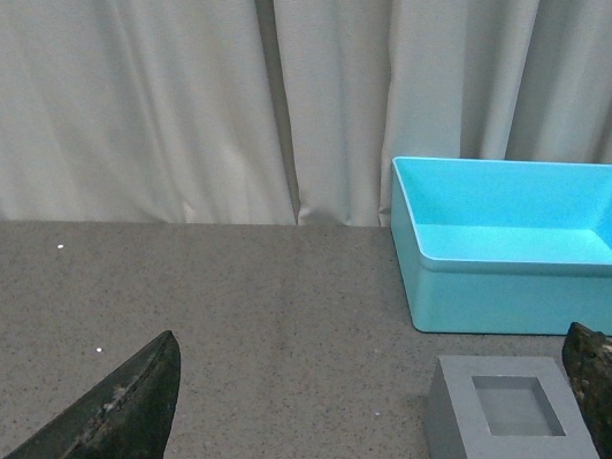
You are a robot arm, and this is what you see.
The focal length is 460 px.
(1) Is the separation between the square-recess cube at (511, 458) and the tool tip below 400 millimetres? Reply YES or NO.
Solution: YES
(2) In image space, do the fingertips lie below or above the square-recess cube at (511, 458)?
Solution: above
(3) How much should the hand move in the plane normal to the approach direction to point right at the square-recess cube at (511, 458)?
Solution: right by 105 millimetres, down by 179 millimetres
